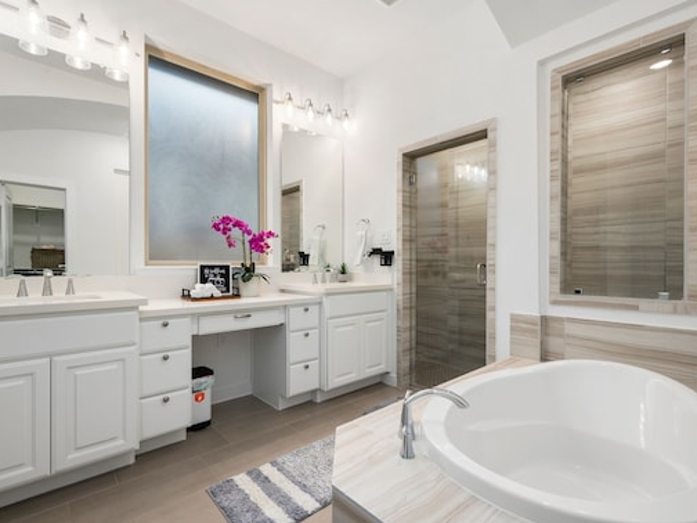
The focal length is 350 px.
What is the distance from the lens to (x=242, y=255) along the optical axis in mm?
2828

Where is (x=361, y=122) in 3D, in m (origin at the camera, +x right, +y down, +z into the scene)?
(0.11, -1.32, 3.39)

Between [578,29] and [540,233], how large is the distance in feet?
3.83

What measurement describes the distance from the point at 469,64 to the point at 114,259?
2.80 m

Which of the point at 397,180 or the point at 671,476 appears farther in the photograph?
the point at 397,180

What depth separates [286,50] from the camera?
120 inches

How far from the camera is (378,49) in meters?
3.10

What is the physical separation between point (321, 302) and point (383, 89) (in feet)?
6.60

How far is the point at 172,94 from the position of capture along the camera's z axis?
2515 mm

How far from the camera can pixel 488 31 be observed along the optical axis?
251 cm

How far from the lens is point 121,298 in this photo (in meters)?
1.77

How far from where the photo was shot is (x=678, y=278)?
189 centimetres

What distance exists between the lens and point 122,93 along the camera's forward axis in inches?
87.5

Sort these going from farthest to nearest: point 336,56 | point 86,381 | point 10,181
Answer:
point 336,56
point 10,181
point 86,381

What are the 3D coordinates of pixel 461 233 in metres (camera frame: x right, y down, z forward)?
(0.90, -0.22, 2.90)

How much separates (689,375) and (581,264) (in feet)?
2.37

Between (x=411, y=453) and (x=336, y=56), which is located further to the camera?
(x=336, y=56)

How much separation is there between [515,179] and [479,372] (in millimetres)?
1276

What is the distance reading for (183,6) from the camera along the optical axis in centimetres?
247

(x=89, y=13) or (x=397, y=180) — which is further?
(x=397, y=180)

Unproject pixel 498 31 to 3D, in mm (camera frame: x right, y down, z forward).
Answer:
(1001, -1548, 2464)

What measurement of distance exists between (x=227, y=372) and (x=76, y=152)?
5.93ft

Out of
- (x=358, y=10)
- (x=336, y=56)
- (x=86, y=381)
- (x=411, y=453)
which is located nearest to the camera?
(x=411, y=453)
